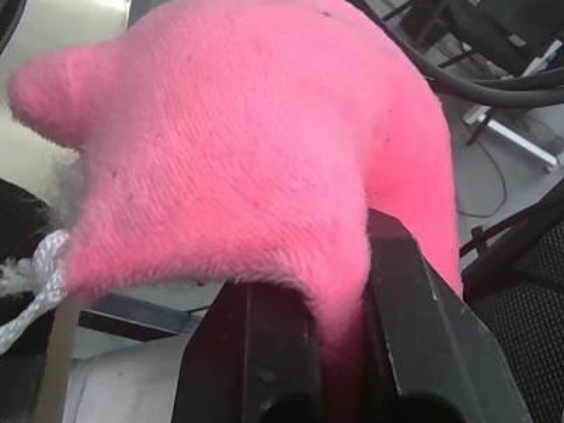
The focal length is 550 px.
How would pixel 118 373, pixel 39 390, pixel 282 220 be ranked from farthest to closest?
pixel 118 373
pixel 39 390
pixel 282 220

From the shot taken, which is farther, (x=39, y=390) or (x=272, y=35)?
(x=39, y=390)

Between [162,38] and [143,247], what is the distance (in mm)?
33

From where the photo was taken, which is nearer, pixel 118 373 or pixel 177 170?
pixel 177 170

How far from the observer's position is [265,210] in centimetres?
6.1

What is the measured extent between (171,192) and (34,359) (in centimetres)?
7.5

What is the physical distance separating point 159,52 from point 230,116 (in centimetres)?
1.9

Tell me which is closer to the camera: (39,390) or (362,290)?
(362,290)

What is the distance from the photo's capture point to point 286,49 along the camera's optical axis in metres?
0.076

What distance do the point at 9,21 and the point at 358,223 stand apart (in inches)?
5.41

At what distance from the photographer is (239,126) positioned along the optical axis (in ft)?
0.210

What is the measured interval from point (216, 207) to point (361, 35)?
52 mm

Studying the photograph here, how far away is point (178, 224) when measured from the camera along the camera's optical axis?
0.061m

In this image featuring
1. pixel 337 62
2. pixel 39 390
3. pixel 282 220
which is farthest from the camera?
pixel 39 390

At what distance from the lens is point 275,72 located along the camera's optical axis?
0.234ft

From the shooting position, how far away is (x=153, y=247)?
0.061 metres

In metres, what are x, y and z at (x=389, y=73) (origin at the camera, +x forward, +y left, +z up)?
(0.098, -0.019, 0.025)

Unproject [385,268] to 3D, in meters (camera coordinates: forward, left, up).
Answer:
(0.065, -0.012, -0.007)

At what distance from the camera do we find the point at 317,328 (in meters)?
0.061

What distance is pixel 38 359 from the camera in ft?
0.381

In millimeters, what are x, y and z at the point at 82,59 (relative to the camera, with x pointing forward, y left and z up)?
(88, 33, 25)

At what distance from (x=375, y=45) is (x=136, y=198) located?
0.057 m

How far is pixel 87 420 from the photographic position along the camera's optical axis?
1.096 feet
